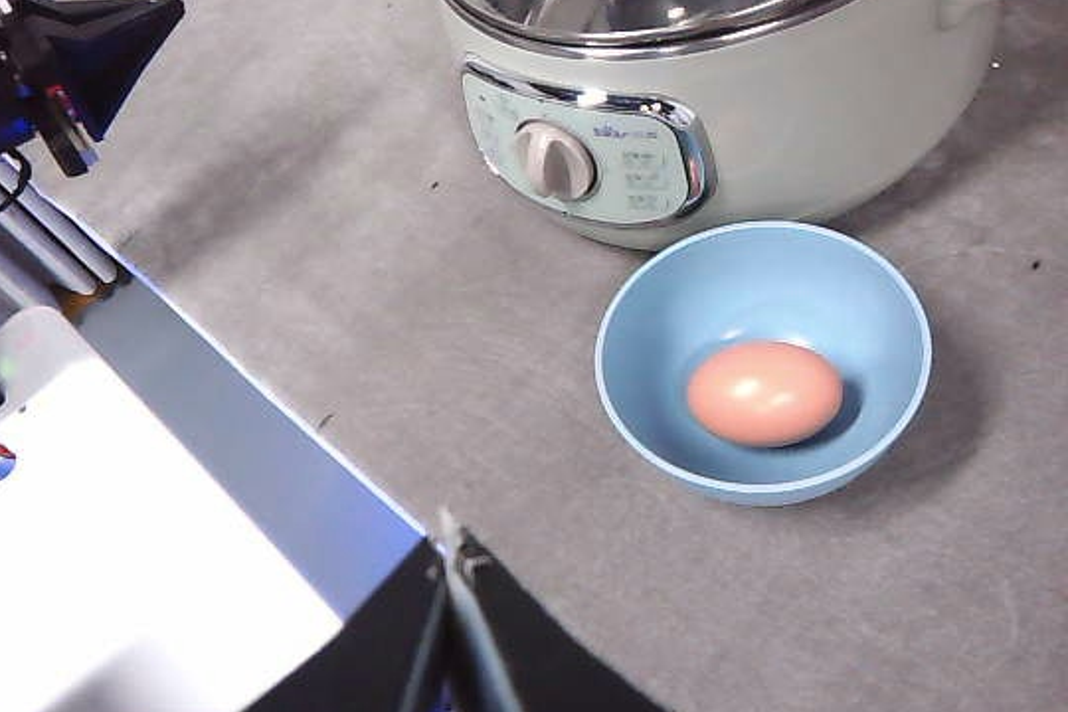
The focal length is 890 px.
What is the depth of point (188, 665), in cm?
41.7
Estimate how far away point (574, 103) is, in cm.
35.8
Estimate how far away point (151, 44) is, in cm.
44.1
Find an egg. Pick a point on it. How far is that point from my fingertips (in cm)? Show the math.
Where the fingertips would meet: pixel (451, 554), depth ≈ 13.4 cm
Egg: pixel (762, 394), depth ≈ 34.8 cm
Forward = object depth − fingertip depth = 34.8 − 13.4 = 21.4 cm
Right of the fingertips ≈ 12.1 cm
Down from the fingertips ≈ -2.1 cm
Straight-line distance = √(forward² + right² + down²) = √(21.4² + 12.1² + (-2.1)²) = 24.7 cm
